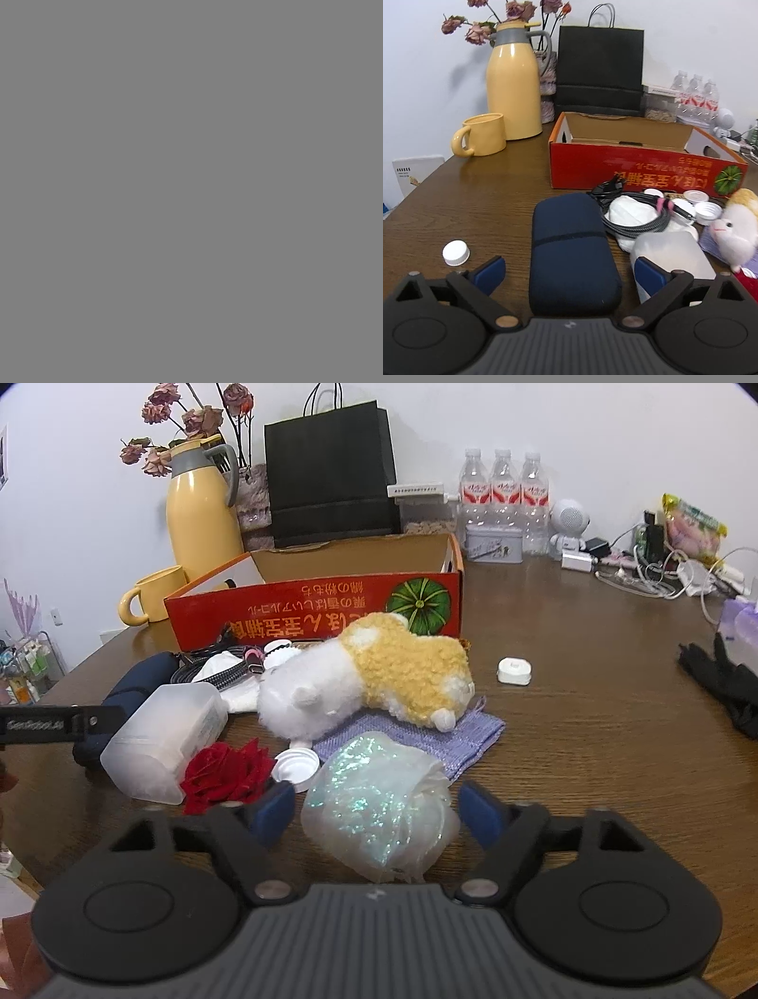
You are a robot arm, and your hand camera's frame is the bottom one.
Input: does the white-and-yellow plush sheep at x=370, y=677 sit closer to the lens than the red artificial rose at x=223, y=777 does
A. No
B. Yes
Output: A
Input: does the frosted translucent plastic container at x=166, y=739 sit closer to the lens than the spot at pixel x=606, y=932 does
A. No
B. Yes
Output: A
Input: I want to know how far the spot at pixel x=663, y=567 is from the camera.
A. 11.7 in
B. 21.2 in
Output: B
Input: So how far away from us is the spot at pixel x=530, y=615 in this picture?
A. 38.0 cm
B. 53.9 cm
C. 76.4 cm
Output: A
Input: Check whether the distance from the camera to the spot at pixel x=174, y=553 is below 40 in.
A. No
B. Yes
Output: B
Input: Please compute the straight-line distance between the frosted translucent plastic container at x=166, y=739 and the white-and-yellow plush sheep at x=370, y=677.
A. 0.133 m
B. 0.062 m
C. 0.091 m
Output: A
